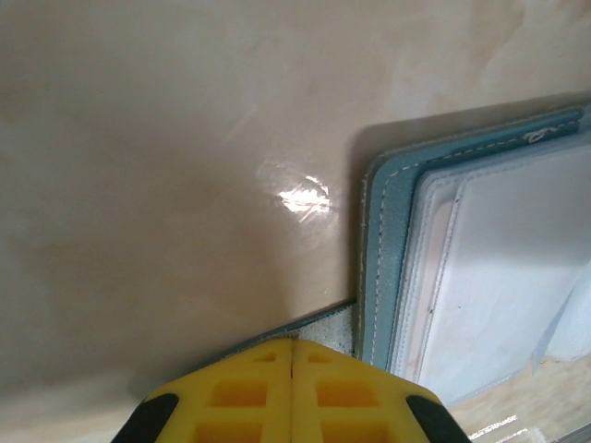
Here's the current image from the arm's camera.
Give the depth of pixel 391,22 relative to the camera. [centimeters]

5.9

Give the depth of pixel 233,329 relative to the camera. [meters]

0.082

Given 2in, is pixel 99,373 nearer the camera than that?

No

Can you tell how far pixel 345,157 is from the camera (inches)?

2.7

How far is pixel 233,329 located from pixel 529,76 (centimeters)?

8.5

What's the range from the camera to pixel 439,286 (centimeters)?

8.8

